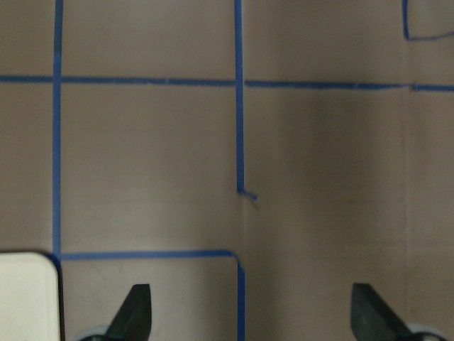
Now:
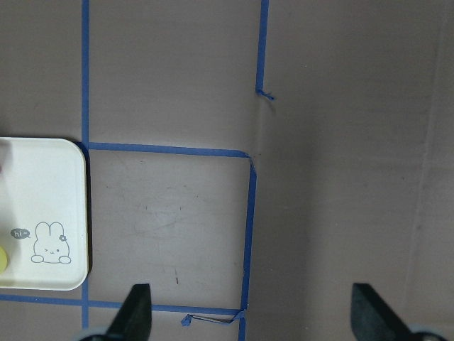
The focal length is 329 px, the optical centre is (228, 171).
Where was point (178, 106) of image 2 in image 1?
[158, 209]
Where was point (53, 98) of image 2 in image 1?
[21, 208]
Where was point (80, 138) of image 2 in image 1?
[51, 250]
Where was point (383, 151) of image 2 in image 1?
[367, 239]
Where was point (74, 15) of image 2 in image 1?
[45, 122]
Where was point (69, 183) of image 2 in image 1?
[38, 301]
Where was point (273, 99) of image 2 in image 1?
[255, 197]
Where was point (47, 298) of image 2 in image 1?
out of view
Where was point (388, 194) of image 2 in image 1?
[377, 282]
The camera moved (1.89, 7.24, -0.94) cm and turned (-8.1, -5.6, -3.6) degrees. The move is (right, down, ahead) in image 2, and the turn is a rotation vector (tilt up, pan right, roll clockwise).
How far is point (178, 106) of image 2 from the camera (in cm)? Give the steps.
Match in image 1: (158, 209)
Lens distortion: small
Without the rotation = (158, 209) rotated by (8.1, 5.6, 3.6) degrees = (191, 159)
Shift in y = 159 - 106 = 53 px
Pixels from centre = 159 - 171 = -12 px
Depth = (focal length * move down - pixels from centre * move ahead) / shift = (329 * 7.24 - (-12) * (-0.94)) / 53 = (2381.96 - 11.28) / 53 = 2370.68 / 53 = 44.7 cm
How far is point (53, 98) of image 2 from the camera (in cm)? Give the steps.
Match in image 1: (21, 208)
Lens distortion: small
Without the rotation = (21, 208) rotated by (8.1, 5.6, 3.6) degrees = (64, 149)
Shift in y = 149 - 98 = 51 px
Pixels from centre = 149 - 171 = -22 px
Depth = (focal length * move down - pixels from centre * move ahead) / shift = (329 * 7.24 - (-22) * (-0.94)) / 51 = (2381.96 - 20.68) / 51 = 2361.28 / 51 = 46.3 cm
